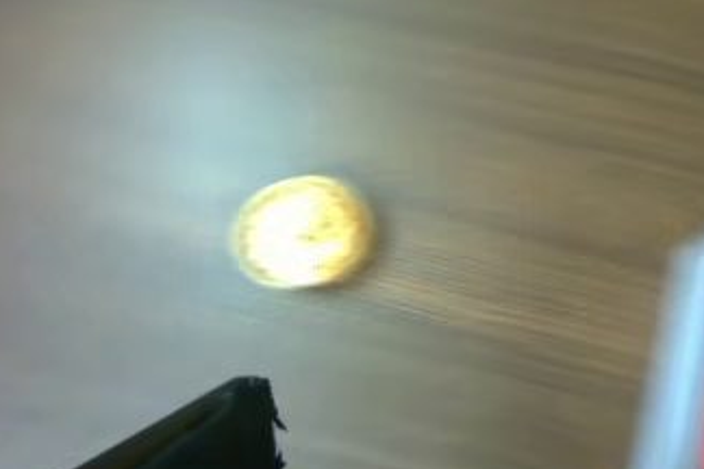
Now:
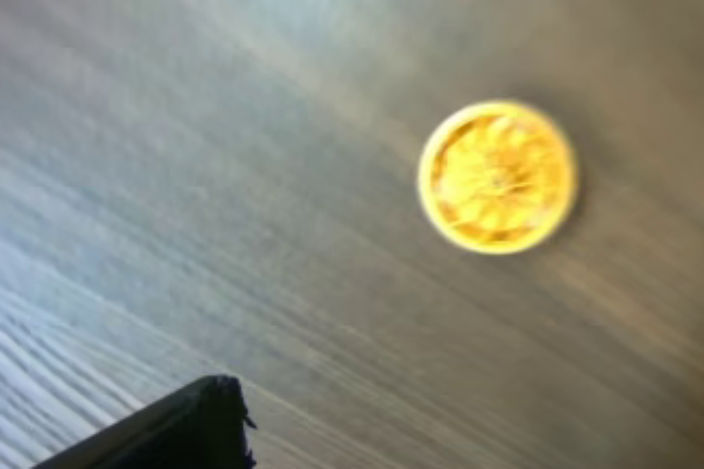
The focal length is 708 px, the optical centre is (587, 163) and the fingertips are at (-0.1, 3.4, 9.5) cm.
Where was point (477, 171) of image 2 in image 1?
[281, 230]
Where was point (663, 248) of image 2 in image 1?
[467, 249]
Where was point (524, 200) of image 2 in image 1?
[330, 241]
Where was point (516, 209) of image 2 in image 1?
[323, 249]
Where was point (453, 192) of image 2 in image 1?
[261, 249]
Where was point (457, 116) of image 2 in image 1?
[257, 196]
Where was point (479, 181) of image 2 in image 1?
[284, 236]
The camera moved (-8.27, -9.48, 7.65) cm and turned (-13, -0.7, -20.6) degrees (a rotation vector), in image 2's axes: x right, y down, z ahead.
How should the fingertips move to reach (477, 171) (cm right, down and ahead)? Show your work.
In image 1: (281, 230)
Lens distortion: small
Without the rotation = (281, 230) rotated by (13, 0.7, 20.6) degrees = (309, -41)
Disparity in y = -41 - 171 = -212 px
Pixels from centre = -41 - 163 = -204 px
Depth = (focal length × move down - pixels from centre × move ahead) / disparity = (708 × (-9.48) - (-204) × 7.65) / (-212) = (-6711.84 - (-1560.6)) / (-212) = -5151.24 / (-212) = 24.3 cm
Right of the camera = (x - centre x) × depth / focal length = (477 - 587) × 24.3 / 708 = -3.8 cm
Down from the camera = (y - centre y) × depth / focal length = (171 - 163) × 24.3 / 708 = 0.3 cm
Offset = (right, down, depth) - fingertips = (-3.8, 0.3, 24.3) - (-0.1, 3.4, 9.5) = (-3.7, -3.1, 14.8) cm
Between the fingers? no
